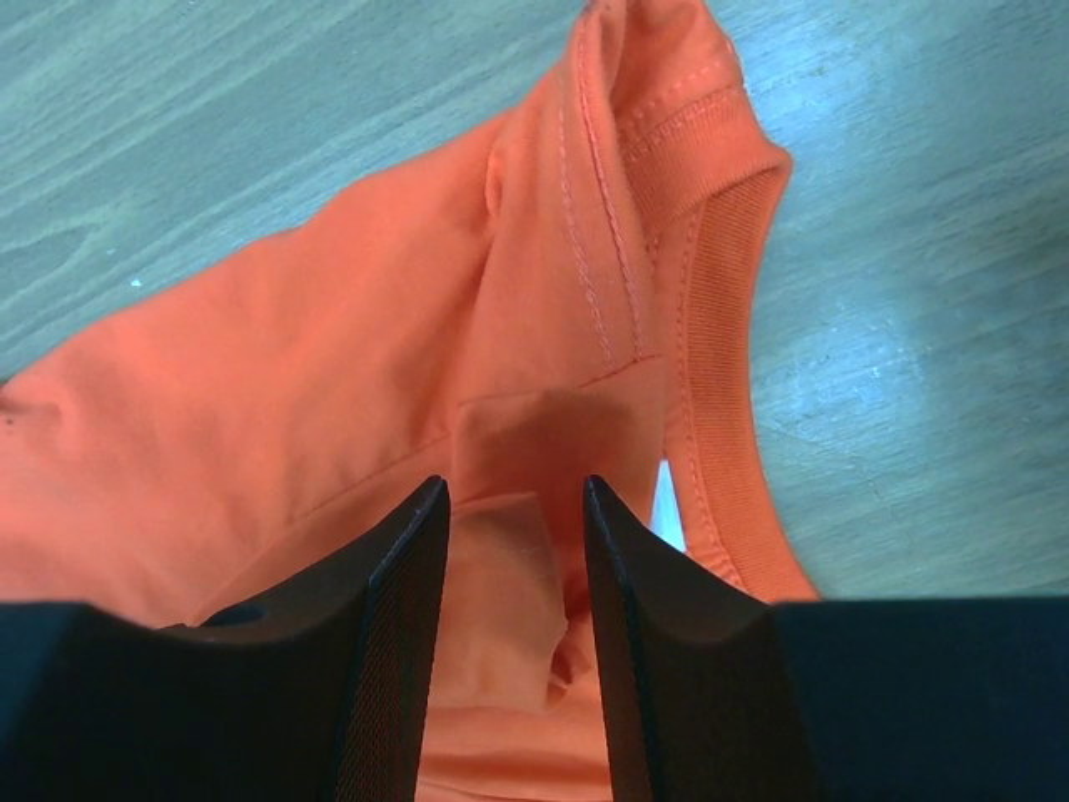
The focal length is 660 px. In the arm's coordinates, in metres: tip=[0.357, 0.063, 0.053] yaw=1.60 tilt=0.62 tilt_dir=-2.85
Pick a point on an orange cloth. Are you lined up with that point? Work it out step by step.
Orange cloth: at (510, 316)
Going straight down, the gripper lands at: (523, 470)
Offset right in the image ≈ -0.003 m
Offset up in the image ≈ 0.038 m
Image right, in the arm's axes = (cos(yaw), sin(yaw)) = (cos(1.60), sin(1.60)) = (-0.029, 1.000)
Image up, in the arm's axes = (-sin(yaw), cos(yaw)) = (-1.000, -0.029)
Move = offset right * image right + offset up * image up = -0.003 * (-0.029, 1.000) + 0.038 * (-1.000, -0.029) = (-0.038, -0.004) m
New position = tip + move = (0.357, 0.063) + (-0.038, -0.004) = (0.319, 0.059) m
Distance to move = sqrt((-0.038)^2 + (-0.004)^2) = 0.038 m
Lined up (within 0.02 m)? 0.038 >= 0.02, so no
